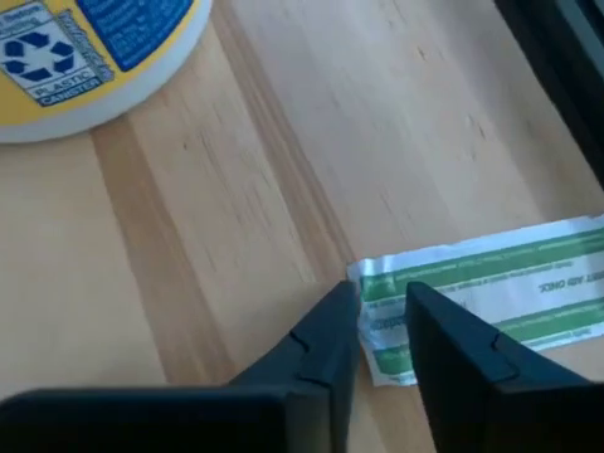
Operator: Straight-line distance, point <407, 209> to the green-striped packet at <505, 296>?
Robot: It comes to 0.035 meters.
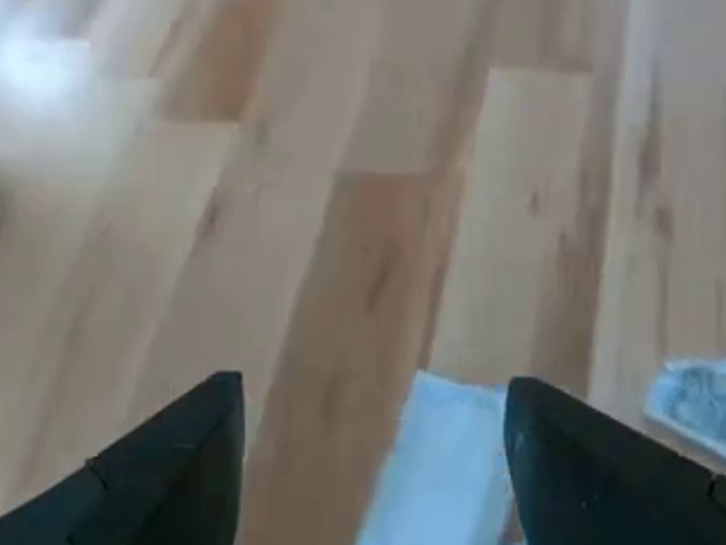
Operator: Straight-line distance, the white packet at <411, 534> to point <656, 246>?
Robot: It comes to 0.109 meters.
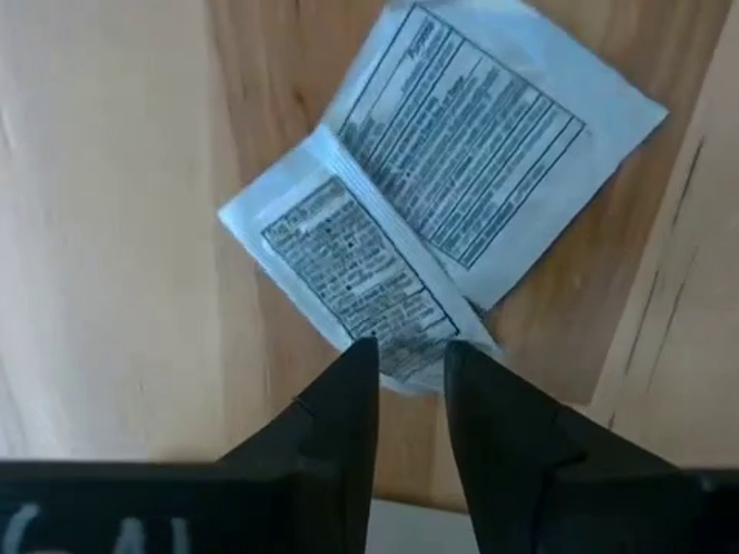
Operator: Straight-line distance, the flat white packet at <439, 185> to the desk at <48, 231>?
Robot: It comes to 0.091 meters.
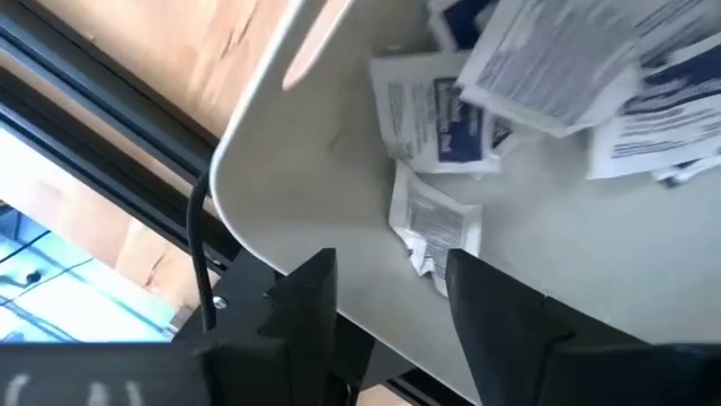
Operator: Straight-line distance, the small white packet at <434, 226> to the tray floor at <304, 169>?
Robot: It comes to 0.061 meters.
